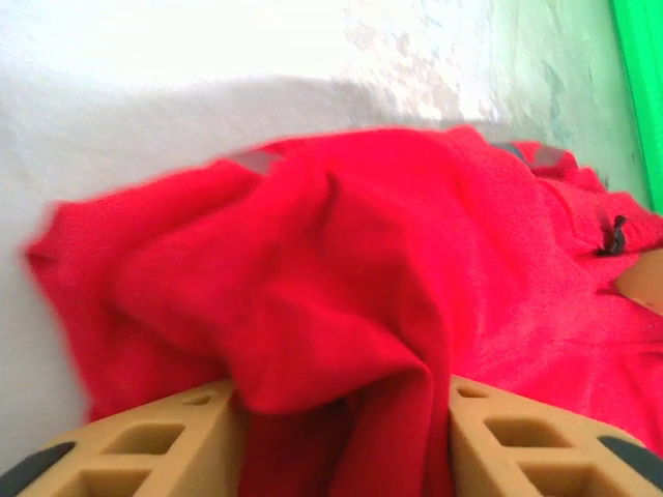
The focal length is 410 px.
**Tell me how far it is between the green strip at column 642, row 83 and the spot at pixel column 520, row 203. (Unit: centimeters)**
The distance of the green strip at column 642, row 83 from the spot at pixel column 520, row 203 is about 36.8 centimeters.

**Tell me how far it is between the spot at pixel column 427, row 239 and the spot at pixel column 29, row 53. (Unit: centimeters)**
The distance of the spot at pixel column 427, row 239 from the spot at pixel column 29, row 53 is about 9.8 centimeters.

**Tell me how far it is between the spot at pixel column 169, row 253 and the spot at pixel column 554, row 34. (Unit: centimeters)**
The distance of the spot at pixel column 169, row 253 from the spot at pixel column 554, row 34 is about 32.7 centimeters.

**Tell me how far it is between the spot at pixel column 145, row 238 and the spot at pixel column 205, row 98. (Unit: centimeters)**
The distance of the spot at pixel column 145, row 238 from the spot at pixel column 205, row 98 is about 4.9 centimeters.

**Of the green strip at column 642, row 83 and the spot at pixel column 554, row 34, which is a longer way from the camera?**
Seen from the camera, of the green strip at column 642, row 83 and the spot at pixel column 554, row 34 the further one is the green strip at column 642, row 83.

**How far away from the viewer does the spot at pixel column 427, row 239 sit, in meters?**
In camera coordinates, the spot at pixel column 427, row 239 has a depth of 0.090 meters.

